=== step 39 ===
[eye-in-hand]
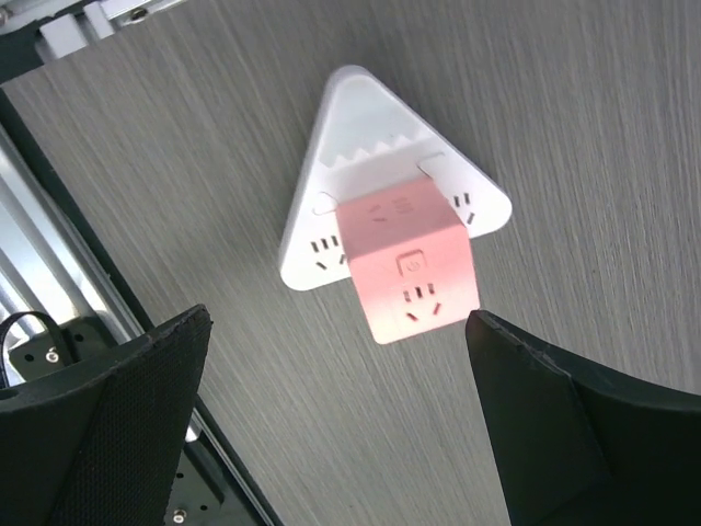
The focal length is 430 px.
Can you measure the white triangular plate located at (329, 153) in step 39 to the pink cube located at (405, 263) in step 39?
7.7 cm
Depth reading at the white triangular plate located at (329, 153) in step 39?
23.3 cm
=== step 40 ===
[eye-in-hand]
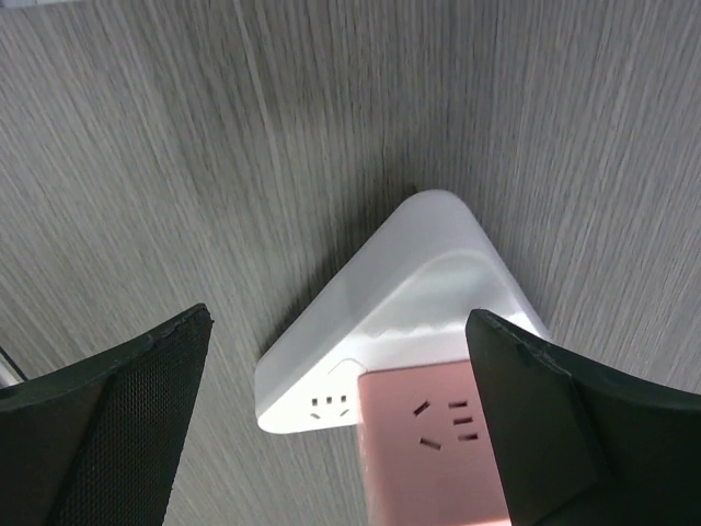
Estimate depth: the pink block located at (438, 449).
15.2 cm
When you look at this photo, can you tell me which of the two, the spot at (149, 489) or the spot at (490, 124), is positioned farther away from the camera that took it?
the spot at (490, 124)
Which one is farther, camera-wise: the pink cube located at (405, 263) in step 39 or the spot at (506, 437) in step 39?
the pink cube located at (405, 263) in step 39
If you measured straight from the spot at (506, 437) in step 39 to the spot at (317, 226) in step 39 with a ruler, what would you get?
16.8 cm
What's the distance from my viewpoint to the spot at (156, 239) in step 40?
17.3 cm
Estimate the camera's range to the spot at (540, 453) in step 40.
9.7 cm
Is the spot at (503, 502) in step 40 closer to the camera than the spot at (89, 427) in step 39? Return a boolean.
false
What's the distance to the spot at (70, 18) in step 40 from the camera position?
12.8 cm
